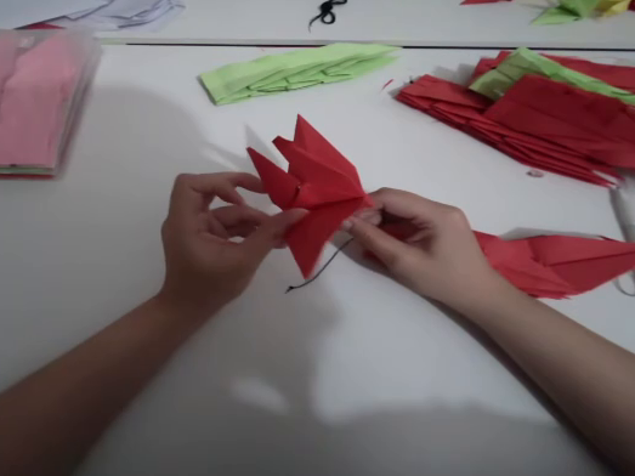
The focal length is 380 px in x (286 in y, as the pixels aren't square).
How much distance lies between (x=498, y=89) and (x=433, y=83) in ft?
0.22

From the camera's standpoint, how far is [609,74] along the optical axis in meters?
0.40

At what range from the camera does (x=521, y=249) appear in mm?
352

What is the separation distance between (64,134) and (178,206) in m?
0.21

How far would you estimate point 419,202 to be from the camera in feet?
0.88

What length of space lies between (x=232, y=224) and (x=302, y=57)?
28.5cm

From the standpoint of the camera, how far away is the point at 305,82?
398 millimetres

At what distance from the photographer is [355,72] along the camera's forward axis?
41.5cm

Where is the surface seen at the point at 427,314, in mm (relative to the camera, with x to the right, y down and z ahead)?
(79, 75, 335)

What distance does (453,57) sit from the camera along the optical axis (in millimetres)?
451

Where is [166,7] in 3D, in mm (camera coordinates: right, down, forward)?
(-187, -386, 407)

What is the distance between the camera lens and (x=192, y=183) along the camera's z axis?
219mm

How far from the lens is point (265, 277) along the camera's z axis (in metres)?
0.33

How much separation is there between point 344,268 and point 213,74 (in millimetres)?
305

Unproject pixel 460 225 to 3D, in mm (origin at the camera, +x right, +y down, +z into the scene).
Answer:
(88, -13, 269)

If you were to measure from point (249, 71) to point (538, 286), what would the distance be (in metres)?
0.37

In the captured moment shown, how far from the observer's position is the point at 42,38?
0.33 meters

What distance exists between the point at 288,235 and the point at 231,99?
246 mm
